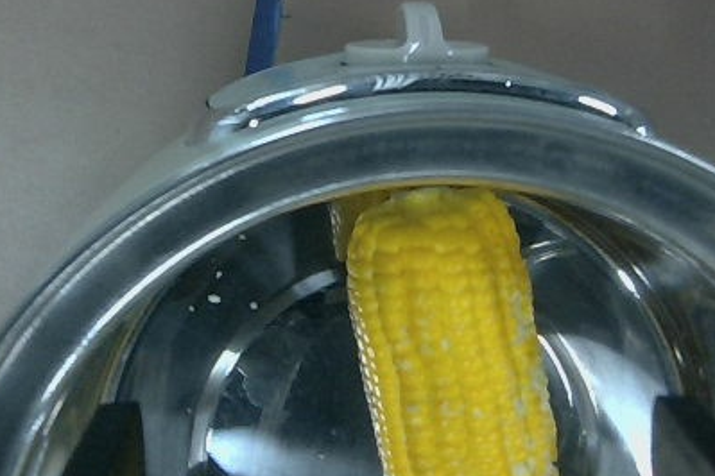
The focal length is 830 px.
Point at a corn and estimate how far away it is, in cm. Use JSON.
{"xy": [438, 274], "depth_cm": 21.5}
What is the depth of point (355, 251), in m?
0.223
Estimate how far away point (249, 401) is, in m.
0.269
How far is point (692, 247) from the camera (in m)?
0.191
